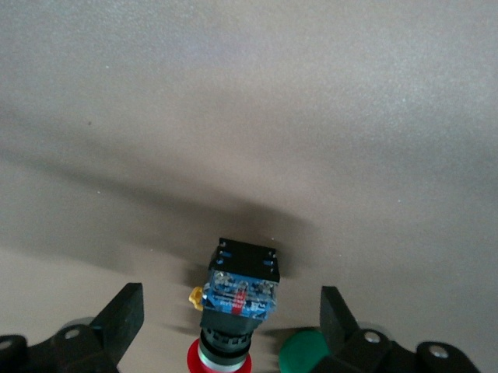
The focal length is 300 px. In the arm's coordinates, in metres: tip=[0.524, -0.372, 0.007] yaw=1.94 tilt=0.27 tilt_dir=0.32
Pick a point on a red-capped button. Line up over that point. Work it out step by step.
Red-capped button: at (237, 291)
Where the gripper would land: (232, 303)
Gap right in the image ≈ 0.004 m
Gap up in the image ≈ 0.020 m
Image right, in the arm's axes = (cos(yaw), sin(yaw)) = (cos(1.94), sin(1.94)) = (-0.361, 0.933)
Image up, in the arm's axes = (-sin(yaw), cos(yaw)) = (-0.933, -0.361)
Move = gap right × image right + gap up × image up = 0.004 × (-0.361, 0.933) + 0.020 × (-0.933, -0.361) = (-0.020, -0.003) m
New position = tip + move = (0.524, -0.372) + (-0.020, -0.003) = (0.504, -0.375) m
Distance to move = √((-0.020)² + (-0.003)²) = 0.02022 m
Lined up before moving (within 0.02 m)? 0.02022 ≥ 0.02, so no
